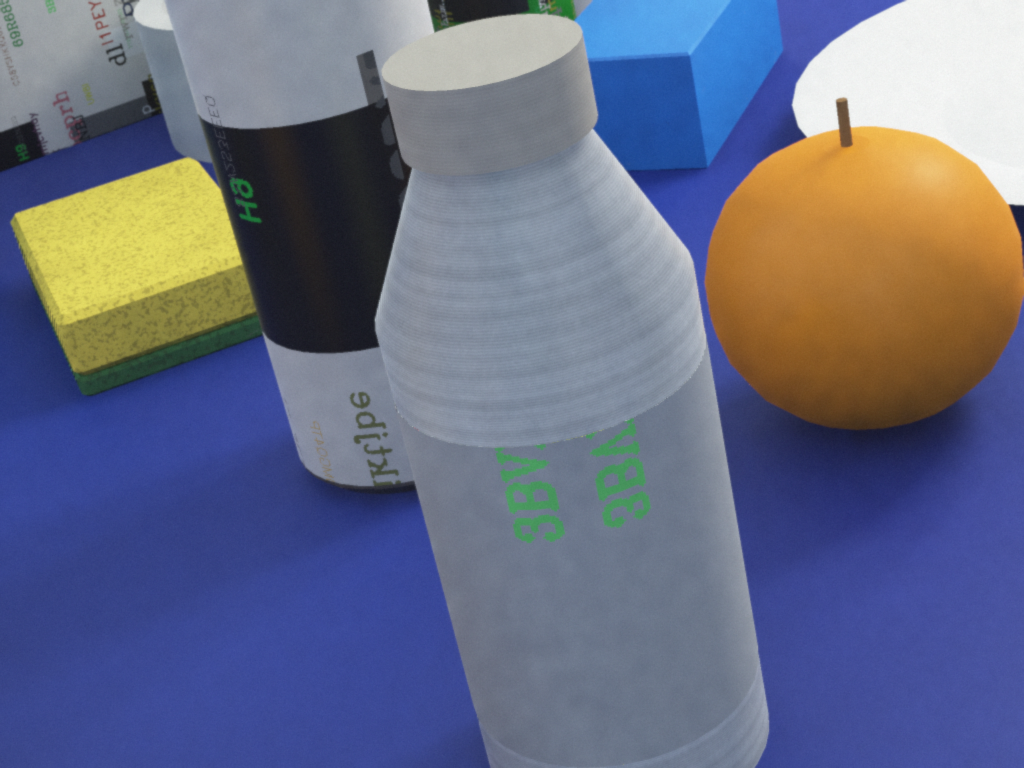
[request] Given 500 mm, is the bottle at (562,418) nearer the camera than that? Yes or no?
[reply] yes
[request] Given 900 mm, is the surface at (192,426) nearer the camera than that? Yes or no?
[reply] yes
[request] Given 200 mm, is the box at (675,74) nearer the camera than that? Yes or no?
[reply] no
[request] Given 300 mm, is the sponge at (138,275) nearer the camera than that? Yes or no?
[reply] no
[request] Given 800 mm, is the surface at (801,627) nearer the camera than that? Yes or no?
[reply] yes
[request] Given 390 mm, is the surface at (147,11) nearer the camera than that? Yes or no?
[reply] no
[request] Compute the depth difference, the surface at (15,285) minus the surface at (908,194).
[reply] Around 204 mm deeper.
[request] What is the distance between the camera and the surface at (295,529)?
[reply] Maybe 415 mm.
